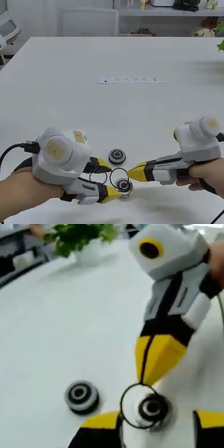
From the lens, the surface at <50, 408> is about 7.9 inches away.
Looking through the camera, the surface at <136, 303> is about 14.8 inches away.
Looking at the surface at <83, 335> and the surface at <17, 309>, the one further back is the surface at <17, 309>.
